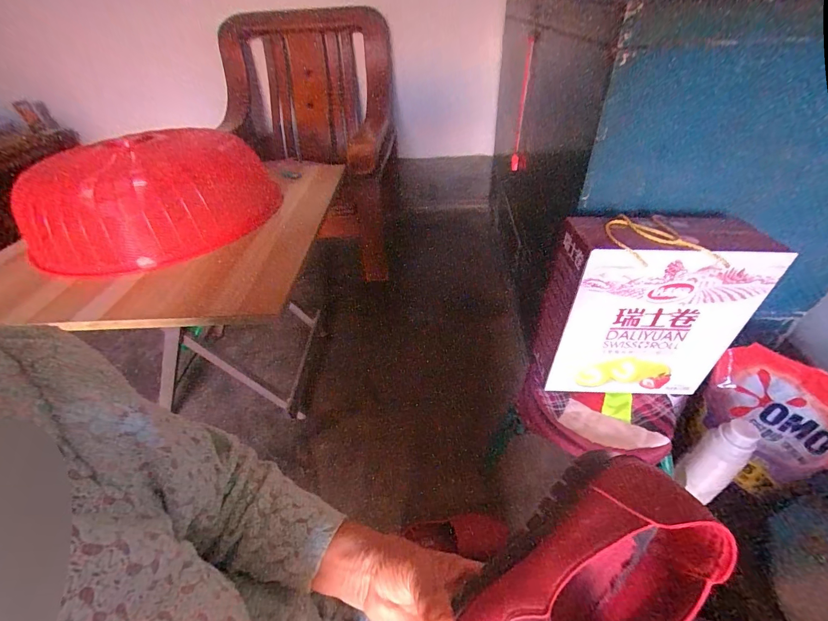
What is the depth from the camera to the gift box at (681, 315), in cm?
61.5
